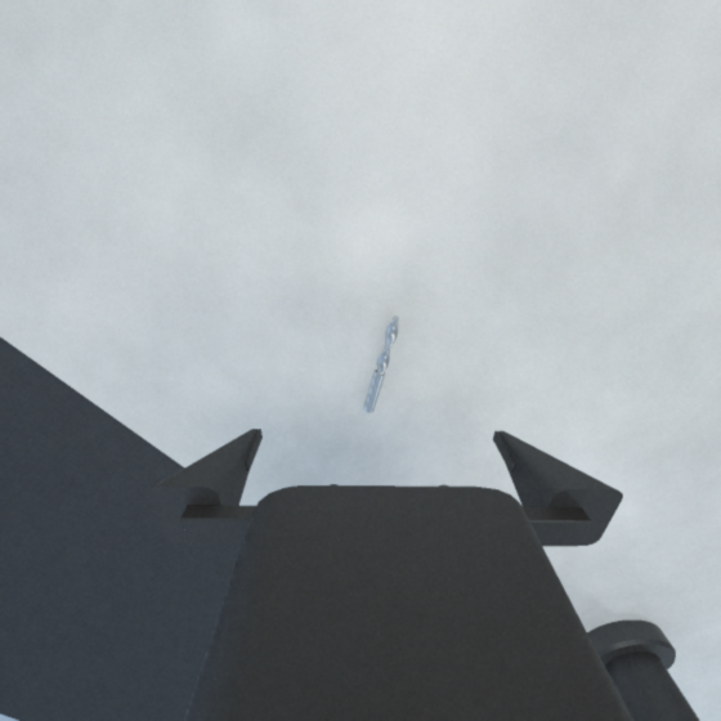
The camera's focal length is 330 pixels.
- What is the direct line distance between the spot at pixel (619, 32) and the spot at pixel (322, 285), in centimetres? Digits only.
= 17.9
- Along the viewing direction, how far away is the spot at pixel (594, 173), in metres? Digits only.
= 0.169
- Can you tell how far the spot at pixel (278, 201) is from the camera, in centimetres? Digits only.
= 17.6
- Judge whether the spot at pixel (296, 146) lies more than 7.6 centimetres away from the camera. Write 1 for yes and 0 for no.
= 1
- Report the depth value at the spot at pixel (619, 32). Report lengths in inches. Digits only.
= 5.7
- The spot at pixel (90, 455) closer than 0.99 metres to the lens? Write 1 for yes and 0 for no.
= 0
